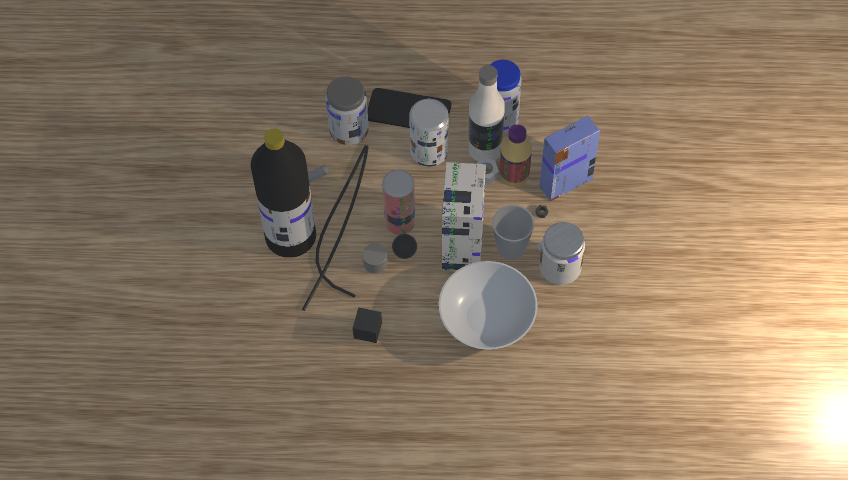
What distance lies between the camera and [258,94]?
2.894m

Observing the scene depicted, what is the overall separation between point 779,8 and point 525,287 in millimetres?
772

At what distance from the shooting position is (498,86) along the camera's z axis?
2721mm

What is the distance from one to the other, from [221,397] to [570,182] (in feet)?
2.282

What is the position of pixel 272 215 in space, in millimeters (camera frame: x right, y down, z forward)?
(-246, -40, 2612)

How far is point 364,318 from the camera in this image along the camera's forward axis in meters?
2.631

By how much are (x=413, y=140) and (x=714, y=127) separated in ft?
1.771

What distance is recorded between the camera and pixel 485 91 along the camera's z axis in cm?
265.4

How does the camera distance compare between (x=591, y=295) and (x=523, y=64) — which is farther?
(x=523, y=64)

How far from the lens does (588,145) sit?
105.67 inches

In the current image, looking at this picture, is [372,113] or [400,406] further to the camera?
[372,113]

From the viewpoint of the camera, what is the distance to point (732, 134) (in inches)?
111.89

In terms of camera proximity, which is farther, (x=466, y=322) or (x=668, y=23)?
(x=668, y=23)

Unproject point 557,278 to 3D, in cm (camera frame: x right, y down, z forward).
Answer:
(22.2, 6.4, 267.6)

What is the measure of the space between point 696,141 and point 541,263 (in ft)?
1.270

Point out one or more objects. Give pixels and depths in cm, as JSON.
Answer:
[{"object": "box", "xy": [462, 214], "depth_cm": 255.7}, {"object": "cube", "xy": [367, 325], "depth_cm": 262.4}]

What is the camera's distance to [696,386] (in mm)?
2608

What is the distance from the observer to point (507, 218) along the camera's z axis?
8.875 ft
